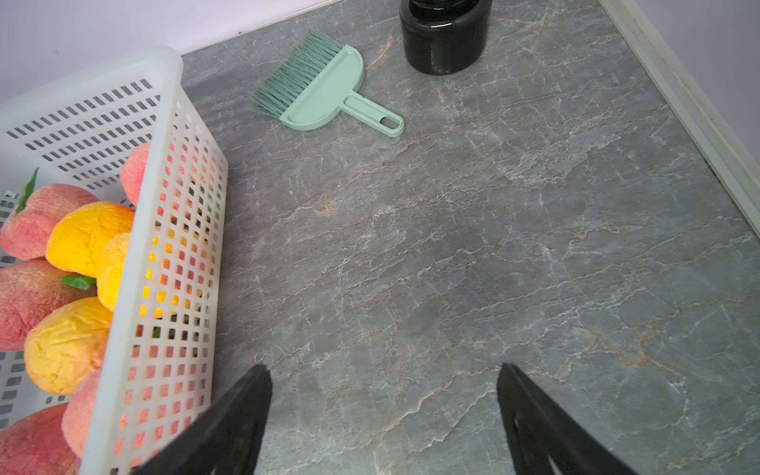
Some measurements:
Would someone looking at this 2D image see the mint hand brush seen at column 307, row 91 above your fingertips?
yes

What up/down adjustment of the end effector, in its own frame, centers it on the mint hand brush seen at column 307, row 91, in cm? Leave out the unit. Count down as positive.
-8.5

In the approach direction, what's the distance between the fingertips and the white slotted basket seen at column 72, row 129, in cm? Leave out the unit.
21.7

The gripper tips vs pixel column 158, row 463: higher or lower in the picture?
higher

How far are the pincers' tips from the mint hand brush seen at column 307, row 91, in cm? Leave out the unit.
30.6

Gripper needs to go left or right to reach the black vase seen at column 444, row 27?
right

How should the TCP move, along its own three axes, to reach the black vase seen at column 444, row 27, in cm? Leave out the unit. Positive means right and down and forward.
5.6, -13.5, 23.8

